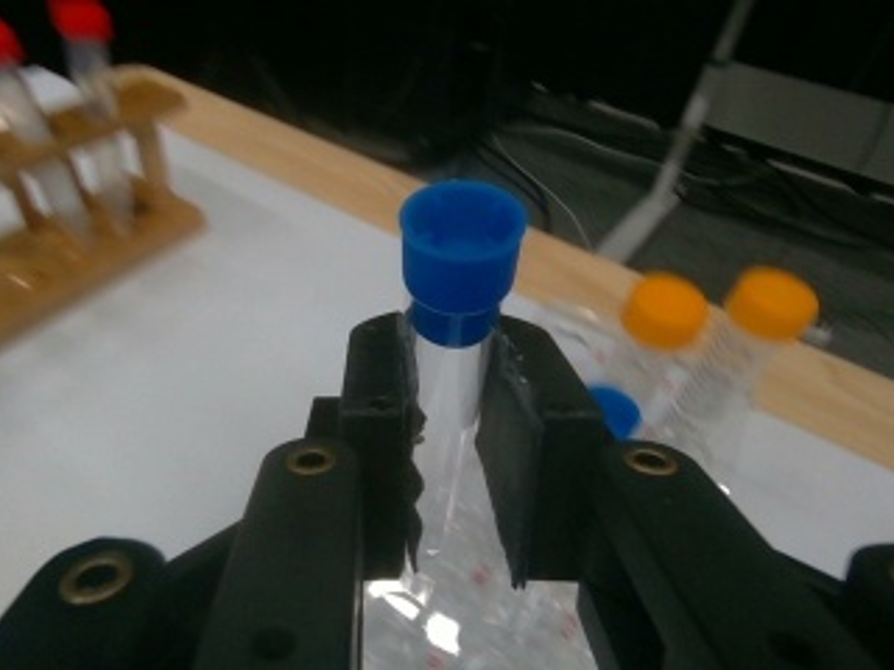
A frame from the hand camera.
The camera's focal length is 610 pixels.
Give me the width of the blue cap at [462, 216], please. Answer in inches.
0.5 in

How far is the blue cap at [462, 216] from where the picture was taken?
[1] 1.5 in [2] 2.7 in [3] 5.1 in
2

